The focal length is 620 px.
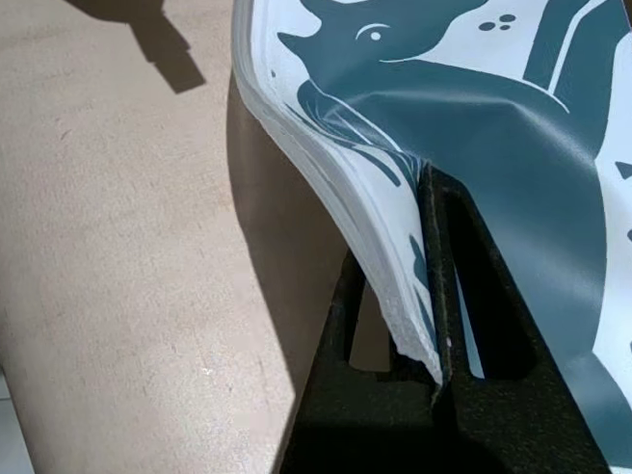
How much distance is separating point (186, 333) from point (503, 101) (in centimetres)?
8.5

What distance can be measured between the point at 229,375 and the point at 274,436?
0.016 m

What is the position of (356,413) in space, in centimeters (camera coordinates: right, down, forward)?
(0.5, 2.2, 7.8)

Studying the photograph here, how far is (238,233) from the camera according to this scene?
0.500 ft

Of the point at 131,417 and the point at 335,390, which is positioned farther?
the point at 131,417

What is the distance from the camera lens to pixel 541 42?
13.7 cm

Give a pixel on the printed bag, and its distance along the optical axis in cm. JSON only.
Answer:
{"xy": [473, 98], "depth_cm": 12.7}

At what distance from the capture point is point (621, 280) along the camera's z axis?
0.113 m

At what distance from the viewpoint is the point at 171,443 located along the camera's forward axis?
13.0 centimetres

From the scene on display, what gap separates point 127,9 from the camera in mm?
182

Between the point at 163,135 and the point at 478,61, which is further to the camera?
the point at 163,135

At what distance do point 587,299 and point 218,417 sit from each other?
78 millimetres

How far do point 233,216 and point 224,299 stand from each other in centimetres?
2.2

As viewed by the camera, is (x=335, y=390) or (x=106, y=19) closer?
(x=335, y=390)

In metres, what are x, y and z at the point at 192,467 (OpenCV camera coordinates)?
(-0.025, 0.046, 0.128)

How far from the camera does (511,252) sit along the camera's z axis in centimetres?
11.6

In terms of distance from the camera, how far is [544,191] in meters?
0.118

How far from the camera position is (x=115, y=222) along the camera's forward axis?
0.495ft
